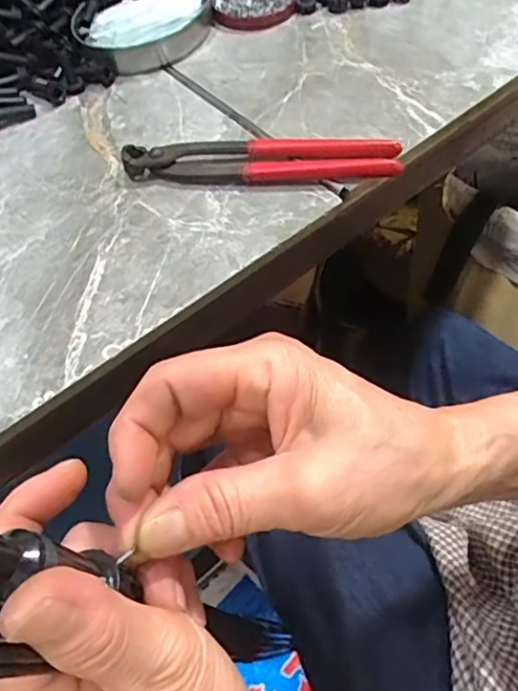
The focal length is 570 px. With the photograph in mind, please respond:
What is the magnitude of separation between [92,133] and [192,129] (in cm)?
8.1

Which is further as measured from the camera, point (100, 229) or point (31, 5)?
point (31, 5)

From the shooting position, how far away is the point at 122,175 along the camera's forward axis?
1.391 feet

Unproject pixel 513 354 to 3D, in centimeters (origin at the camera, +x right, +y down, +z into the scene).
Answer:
(27.4, 0.9, 60.1)

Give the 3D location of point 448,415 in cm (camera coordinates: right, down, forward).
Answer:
(7.4, 2.7, 22.0)

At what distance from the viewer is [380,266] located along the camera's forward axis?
1.10 m

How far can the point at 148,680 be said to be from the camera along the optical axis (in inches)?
6.45

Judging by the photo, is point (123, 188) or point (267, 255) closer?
point (267, 255)

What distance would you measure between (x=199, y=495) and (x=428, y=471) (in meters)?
0.08

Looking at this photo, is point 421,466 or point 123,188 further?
point 123,188

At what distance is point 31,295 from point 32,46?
263mm

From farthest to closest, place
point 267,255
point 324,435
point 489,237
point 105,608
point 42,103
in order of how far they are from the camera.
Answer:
point 489,237 > point 42,103 > point 267,255 > point 324,435 > point 105,608

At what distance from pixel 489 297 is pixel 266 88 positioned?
1.344ft

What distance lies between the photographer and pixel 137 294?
0.37 m

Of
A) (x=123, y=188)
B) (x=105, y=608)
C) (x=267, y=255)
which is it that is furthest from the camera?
(x=123, y=188)

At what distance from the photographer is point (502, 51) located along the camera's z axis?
0.47 metres

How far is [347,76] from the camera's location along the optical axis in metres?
0.47

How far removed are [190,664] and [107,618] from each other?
37 mm

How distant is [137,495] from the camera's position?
18.6cm

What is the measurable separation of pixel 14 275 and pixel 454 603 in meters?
0.36

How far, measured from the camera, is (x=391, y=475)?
0.19 meters

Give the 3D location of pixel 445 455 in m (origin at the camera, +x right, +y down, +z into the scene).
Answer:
(0.067, 0.039, 0.200)

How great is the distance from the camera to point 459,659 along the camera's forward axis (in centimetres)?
35.6
